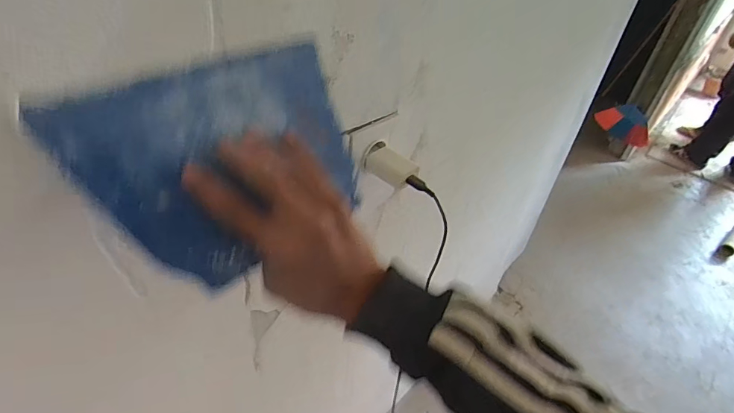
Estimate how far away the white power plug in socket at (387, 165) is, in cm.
50.8
